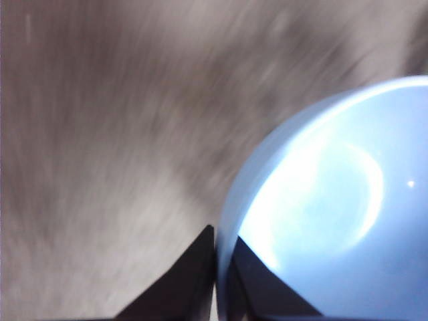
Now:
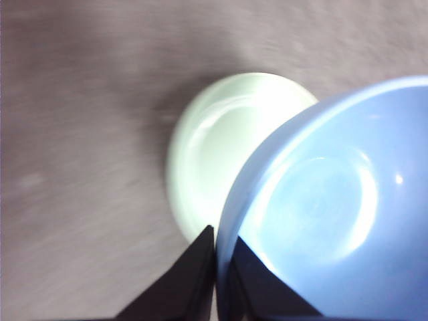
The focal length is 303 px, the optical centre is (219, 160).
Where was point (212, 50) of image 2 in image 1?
out of view
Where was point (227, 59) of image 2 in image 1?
out of view
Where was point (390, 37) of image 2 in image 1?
out of view
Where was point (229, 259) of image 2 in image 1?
on the gripper
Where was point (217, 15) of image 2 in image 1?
out of view
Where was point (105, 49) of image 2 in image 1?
out of view
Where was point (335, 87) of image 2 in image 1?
out of view
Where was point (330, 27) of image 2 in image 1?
out of view
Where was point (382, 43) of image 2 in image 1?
out of view
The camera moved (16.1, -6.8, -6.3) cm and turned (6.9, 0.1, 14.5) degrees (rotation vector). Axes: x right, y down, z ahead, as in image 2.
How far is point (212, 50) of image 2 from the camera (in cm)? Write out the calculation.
In image 1: out of view, so can't triangulate
Depth by eye ≈ 32.2 cm
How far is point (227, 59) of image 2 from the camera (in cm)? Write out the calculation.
In image 1: out of view, so can't triangulate
Depth by eye ≈ 32.9 cm
